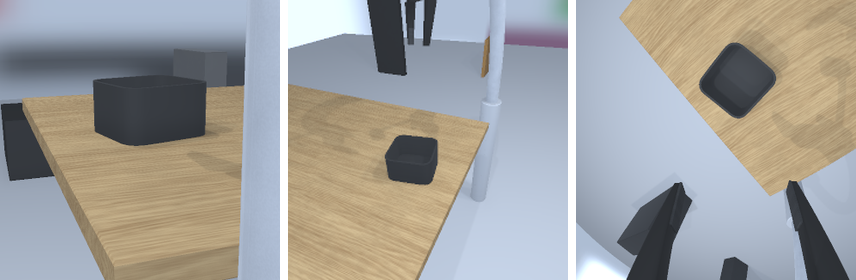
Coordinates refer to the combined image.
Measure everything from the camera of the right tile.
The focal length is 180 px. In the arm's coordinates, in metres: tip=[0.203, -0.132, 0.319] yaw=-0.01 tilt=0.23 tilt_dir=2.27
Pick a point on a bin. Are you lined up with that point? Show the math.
Bin: pixel (736, 80)
Spot straight below the gripper: (753, 105)
Offset right in the picture ≈ -0.045 m
Offset up in the picture ≈ 0.047 m
Picture right, in the arm's axes = (cos(yaw), sin(yaw)) = (cos(-0.01), sin(-0.01)) = (1.000, -0.010)
Picture up, in the arm's axes = (-sin(yaw), cos(yaw)) = (0.010, 1.000)
Move = offset right × picture right + offset up × picture up = -0.045 × (1.000, -0.010) + 0.047 × (0.010, 1.000) = (-0.045, 0.047) m
Goal = tip + move = (0.203, -0.132) + (-0.045, 0.047) = (0.158, -0.085) m
Distance to move = √((-0.045)² + 0.047²) = 0.065 m
Lined up (within 0.02 m)? 0.065 ≥ 0.02, so no
